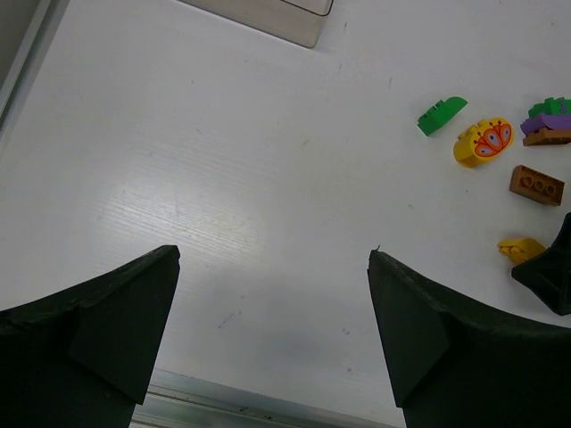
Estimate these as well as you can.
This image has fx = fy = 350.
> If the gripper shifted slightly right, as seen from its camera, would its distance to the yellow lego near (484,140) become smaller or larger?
smaller
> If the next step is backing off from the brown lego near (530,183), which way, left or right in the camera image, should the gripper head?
left
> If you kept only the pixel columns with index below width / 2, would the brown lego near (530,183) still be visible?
no
